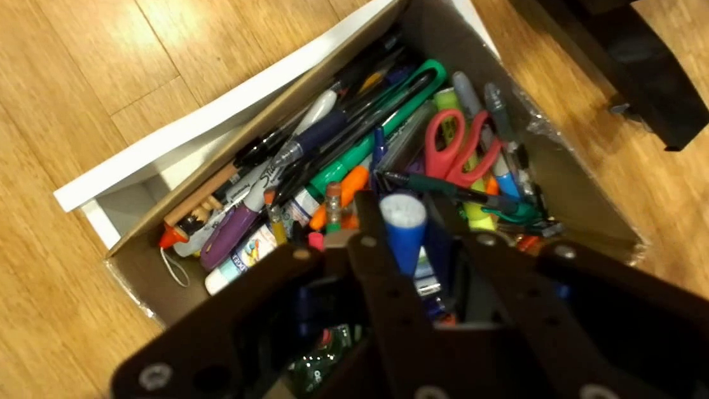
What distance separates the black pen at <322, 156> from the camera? 28.9 cm
